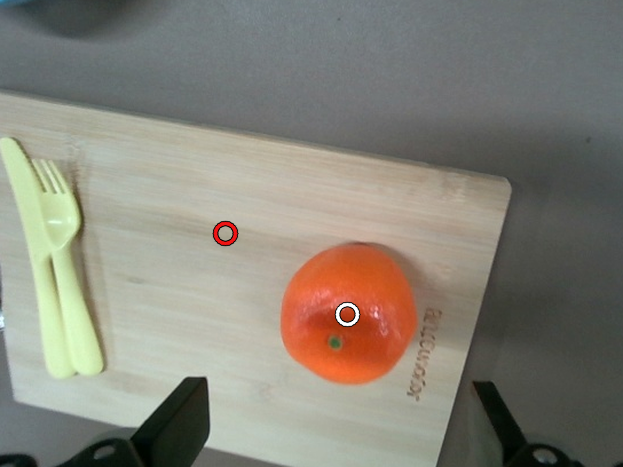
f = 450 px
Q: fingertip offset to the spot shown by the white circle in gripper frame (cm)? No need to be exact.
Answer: right 0 centimeters, up 2 centimeters, forward 6 centimeters
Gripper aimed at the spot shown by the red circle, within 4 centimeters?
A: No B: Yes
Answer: A
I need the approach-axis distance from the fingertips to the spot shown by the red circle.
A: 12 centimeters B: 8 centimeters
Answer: A
